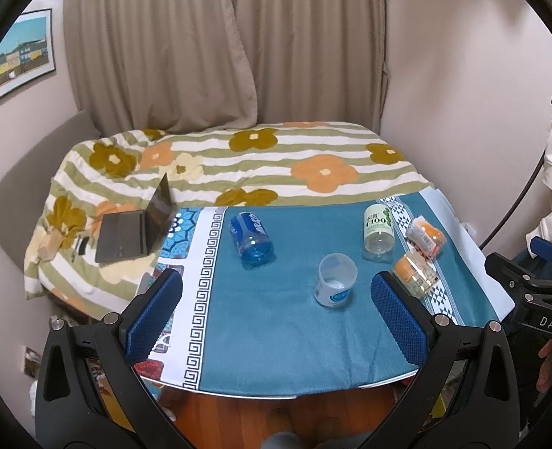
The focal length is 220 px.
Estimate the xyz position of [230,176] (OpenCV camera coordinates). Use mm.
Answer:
(-212, -224, 1017)

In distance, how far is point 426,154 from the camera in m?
0.978

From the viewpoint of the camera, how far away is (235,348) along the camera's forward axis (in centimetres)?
31.9

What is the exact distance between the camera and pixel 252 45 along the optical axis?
0.993m

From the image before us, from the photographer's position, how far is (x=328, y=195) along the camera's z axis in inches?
34.28

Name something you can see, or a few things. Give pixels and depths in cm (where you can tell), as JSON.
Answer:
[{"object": "green-label bottle", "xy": [378, 227], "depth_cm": 41.4}, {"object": "blue bottle", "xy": [251, 233], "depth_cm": 41.6}, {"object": "white cup", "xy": [334, 280]}, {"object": "table", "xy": [286, 385], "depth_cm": 27.1}]

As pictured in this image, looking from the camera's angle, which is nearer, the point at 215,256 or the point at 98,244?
the point at 215,256

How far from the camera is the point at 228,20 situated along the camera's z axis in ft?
2.463

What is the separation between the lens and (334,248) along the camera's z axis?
456 mm

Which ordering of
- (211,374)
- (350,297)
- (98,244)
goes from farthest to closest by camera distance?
(98,244) > (350,297) > (211,374)

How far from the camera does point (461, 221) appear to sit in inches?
30.09

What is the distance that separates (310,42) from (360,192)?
1.002m

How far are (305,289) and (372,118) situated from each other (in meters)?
1.507

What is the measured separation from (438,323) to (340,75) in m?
1.556

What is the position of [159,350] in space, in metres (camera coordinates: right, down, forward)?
(-0.202, 0.222, 0.304)

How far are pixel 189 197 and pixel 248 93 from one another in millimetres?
671

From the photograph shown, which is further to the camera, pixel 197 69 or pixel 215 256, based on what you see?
pixel 197 69

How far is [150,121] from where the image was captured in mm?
1243
